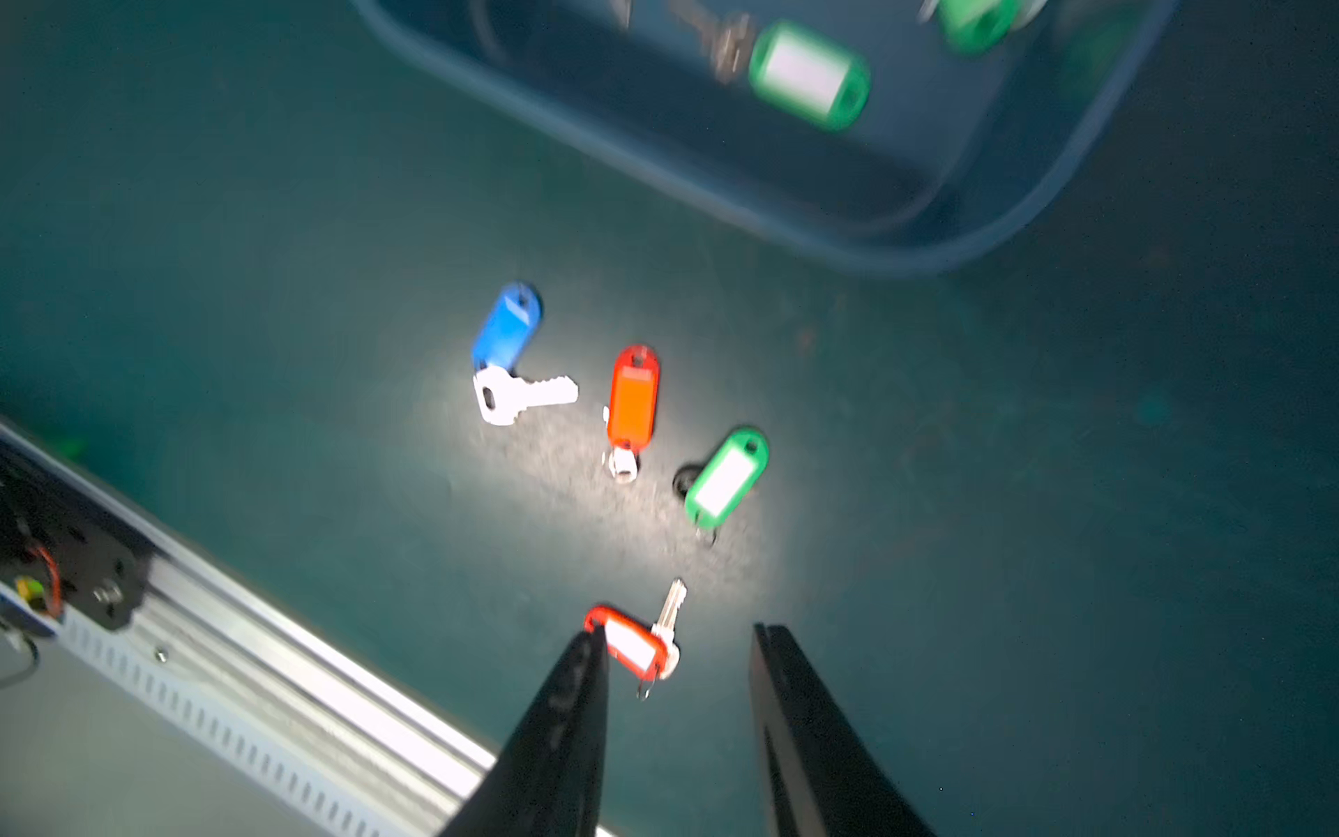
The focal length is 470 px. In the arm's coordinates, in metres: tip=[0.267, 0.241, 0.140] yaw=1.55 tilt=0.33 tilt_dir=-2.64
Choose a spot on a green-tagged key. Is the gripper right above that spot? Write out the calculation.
Green-tagged key: pixel (732, 472)
Going straight down, the gripper lands at: (726, 469)
Offset right in the image ≈ 0.003 m
Offset up in the image ≈ -0.001 m
Image right, in the arm's axes = (cos(yaw), sin(yaw)) = (cos(1.55), sin(1.55)) = (0.021, 1.000)
Image up, in the arm's axes = (-sin(yaw), cos(yaw)) = (-1.000, 0.021)
Move = offset right × image right + offset up × image up = 0.003 × (0.021, 1.000) + (-0.001) × (-1.000, 0.021) = (0.001, 0.003) m
Target = tip + move = (0.267, 0.241) + (0.001, 0.003) = (0.268, 0.244) m
Length of the move = √(0.001² + 0.003²) = 0.003 m
Lined up (within 0.02 m)? 0.003 < 0.02, so yes
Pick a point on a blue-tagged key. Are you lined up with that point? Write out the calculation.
Blue-tagged key: pixel (513, 321)
Going straight down, the gripper lands at: (726, 469)
Offset right in the image ≈ -0.105 m
Offset up in the image ≈ 0.063 m
Image right, in the arm's axes = (cos(yaw), sin(yaw)) = (cos(1.55), sin(1.55)) = (0.021, 1.000)
Image up, in the arm's axes = (-sin(yaw), cos(yaw)) = (-1.000, 0.021)
Move = offset right × image right + offset up × image up = -0.105 × (0.021, 1.000) + 0.063 × (-1.000, 0.021) = (-0.065, -0.104) m
Target = tip + move = (0.267, 0.241) + (-0.065, -0.104) = (0.202, 0.137) m
Length of the move = √((-0.065)² + (-0.104)²) = 0.123 m
Lined up (within 0.02 m)? 0.123 ≥ 0.02, so no
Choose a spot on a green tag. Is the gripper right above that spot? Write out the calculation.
Green tag: pixel (806, 74)
Going straight down, the gripper lands at: (726, 469)
Offset right in the image ≈ 0.027 m
Offset up in the image ≈ 0.155 m
Image right, in the arm's axes = (cos(yaw), sin(yaw)) = (cos(1.55), sin(1.55)) = (0.021, 1.000)
Image up, in the arm's axes = (-sin(yaw), cos(yaw)) = (-1.000, 0.021)
Move = offset right × image right + offset up × image up = 0.027 × (0.021, 1.000) + 0.155 × (-1.000, 0.021) = (-0.154, 0.030) m
Target = tip + move = (0.267, 0.241) + (-0.154, 0.030) = (0.113, 0.271) m
Length of the move = √((-0.154)² + 0.030²) = 0.157 m
Lined up (within 0.02 m)? 0.157 ≥ 0.02, so no
